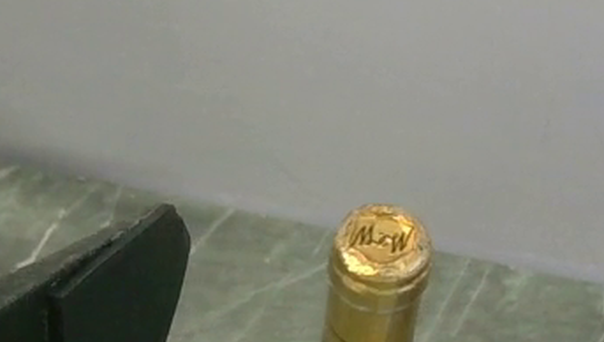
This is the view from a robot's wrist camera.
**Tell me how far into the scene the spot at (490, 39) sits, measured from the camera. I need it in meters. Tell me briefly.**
The distance from the camera to the spot at (490, 39) is 0.474 meters.

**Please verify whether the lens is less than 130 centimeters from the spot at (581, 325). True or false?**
true

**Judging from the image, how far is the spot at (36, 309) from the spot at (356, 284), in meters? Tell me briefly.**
The Euclidean distance from the spot at (36, 309) to the spot at (356, 284) measures 0.120 meters.

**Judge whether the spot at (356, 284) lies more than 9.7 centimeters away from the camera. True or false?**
true

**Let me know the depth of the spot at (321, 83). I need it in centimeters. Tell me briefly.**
The distance between the lens and the spot at (321, 83) is 53.9 centimeters.

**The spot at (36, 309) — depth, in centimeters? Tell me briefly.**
The spot at (36, 309) lies at roughly 10.4 centimeters from the camera.

